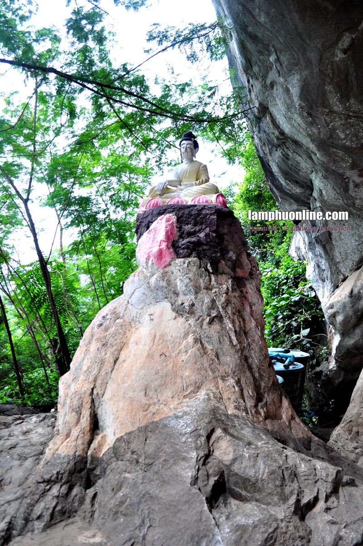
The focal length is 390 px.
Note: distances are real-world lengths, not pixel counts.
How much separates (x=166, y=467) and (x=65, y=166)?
4.87 meters

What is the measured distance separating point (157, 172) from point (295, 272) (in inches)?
166

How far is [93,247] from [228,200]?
7.56m

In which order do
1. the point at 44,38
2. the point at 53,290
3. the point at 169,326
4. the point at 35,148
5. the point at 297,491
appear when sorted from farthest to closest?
the point at 53,290, the point at 35,148, the point at 44,38, the point at 169,326, the point at 297,491

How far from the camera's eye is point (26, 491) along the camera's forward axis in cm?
291

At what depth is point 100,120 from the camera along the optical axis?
5.04 metres

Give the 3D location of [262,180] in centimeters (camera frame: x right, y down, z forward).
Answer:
(226, -261, 1098)

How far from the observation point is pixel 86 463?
117 inches

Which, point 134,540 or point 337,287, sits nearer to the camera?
point 134,540

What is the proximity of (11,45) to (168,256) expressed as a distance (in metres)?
2.63

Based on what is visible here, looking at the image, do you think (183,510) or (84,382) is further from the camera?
(84,382)

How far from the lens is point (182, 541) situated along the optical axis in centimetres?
231

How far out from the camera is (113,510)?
8.69 feet

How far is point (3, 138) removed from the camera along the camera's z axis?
4.99 meters

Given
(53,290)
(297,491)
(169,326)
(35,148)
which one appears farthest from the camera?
(53,290)

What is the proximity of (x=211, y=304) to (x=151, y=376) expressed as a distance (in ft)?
2.60

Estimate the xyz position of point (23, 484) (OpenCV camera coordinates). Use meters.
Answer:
(-1.21, 1.62, 3.00)

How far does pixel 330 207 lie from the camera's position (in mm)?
5422

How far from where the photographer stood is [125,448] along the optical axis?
9.58 ft

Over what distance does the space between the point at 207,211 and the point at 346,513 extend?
2.60 meters

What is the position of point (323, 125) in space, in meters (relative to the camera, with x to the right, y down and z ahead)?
(1.49, -1.54, 4.10)

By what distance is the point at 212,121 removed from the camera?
5359 mm

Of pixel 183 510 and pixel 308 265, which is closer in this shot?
pixel 183 510
